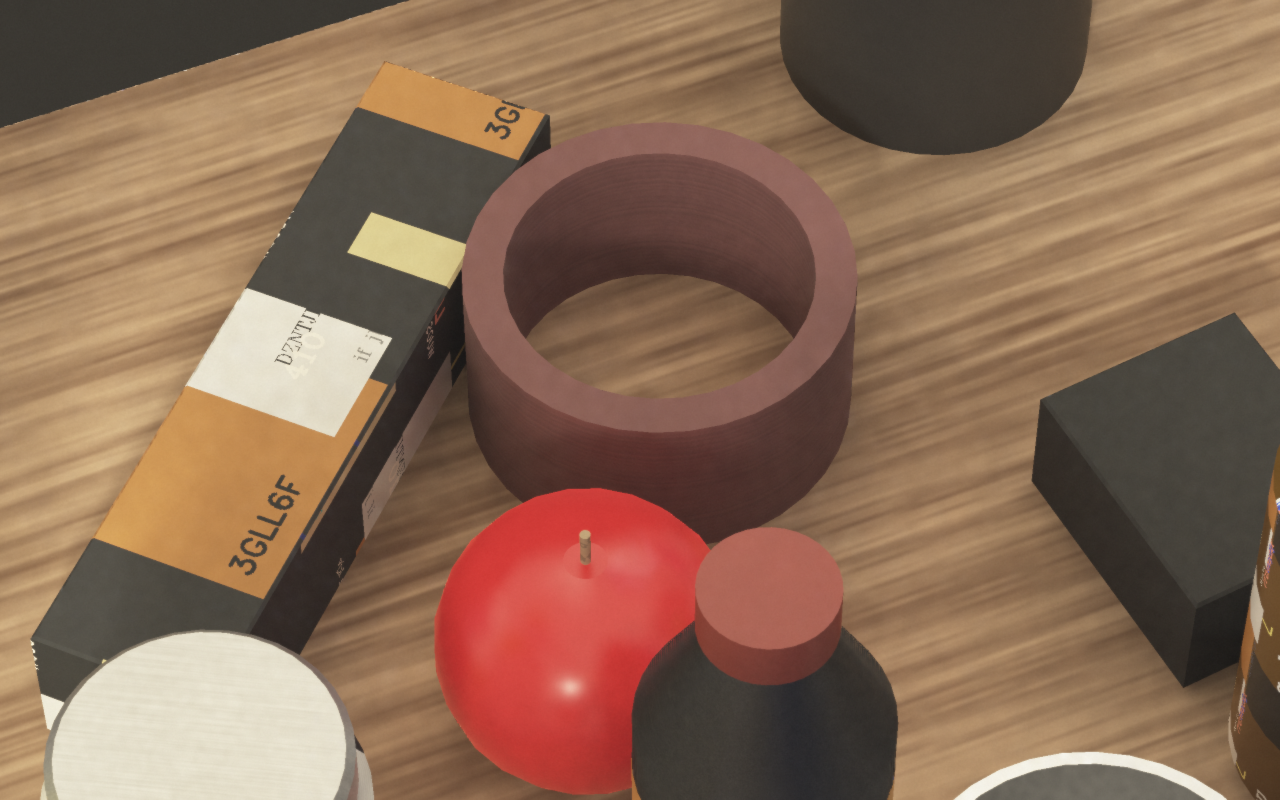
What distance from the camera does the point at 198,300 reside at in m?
1.193

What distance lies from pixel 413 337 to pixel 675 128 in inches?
3.44

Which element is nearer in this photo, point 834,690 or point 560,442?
point 834,690

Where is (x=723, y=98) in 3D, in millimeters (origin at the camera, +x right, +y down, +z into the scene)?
(22, -79, 1233)

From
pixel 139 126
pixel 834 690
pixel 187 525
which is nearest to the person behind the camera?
pixel 834 690

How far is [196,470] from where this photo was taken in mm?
1112

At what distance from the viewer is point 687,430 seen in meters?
1.108

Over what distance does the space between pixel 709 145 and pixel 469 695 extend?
0.554ft

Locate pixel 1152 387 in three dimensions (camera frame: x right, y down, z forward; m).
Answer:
(0.124, -0.003, 1.132)

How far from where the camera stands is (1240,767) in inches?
43.19

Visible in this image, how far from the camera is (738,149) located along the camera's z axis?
116.0 cm

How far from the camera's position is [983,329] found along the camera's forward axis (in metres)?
1.187

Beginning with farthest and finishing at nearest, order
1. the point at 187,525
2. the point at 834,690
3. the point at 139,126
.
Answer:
the point at 139,126 > the point at 187,525 > the point at 834,690

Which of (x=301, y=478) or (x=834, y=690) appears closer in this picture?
(x=834, y=690)

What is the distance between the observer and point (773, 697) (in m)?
0.953

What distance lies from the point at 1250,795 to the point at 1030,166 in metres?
0.197

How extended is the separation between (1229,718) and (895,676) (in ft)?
0.264

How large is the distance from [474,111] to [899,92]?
0.111 meters

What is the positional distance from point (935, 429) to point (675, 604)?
0.129 metres

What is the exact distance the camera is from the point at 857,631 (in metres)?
1.132

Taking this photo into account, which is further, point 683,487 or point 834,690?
point 683,487

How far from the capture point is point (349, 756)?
38.63 inches

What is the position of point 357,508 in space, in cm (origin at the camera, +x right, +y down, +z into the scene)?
(-6.8, 2.6, 113.3)
